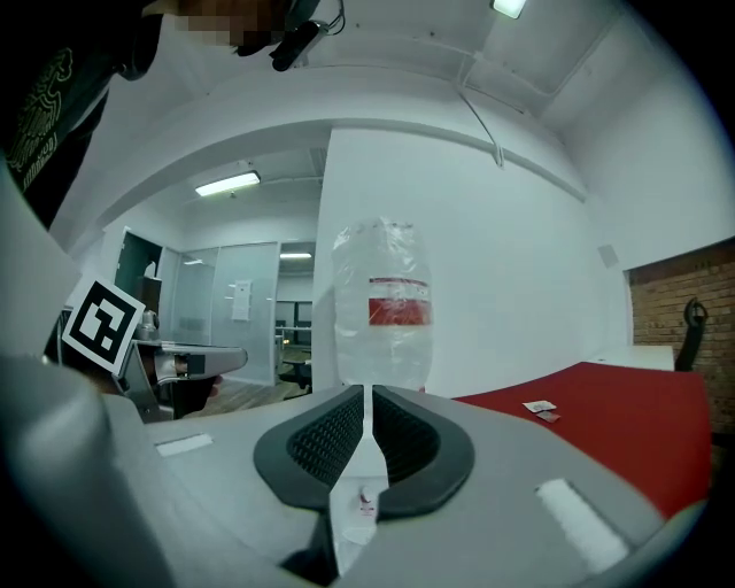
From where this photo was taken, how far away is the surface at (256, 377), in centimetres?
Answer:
234.8 centimetres.
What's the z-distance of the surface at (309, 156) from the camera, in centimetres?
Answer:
191.5 centimetres.
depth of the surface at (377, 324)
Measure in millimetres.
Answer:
345 millimetres.
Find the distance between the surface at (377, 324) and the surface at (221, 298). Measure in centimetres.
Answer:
332.6 centimetres.
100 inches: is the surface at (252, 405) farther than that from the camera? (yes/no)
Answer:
No.
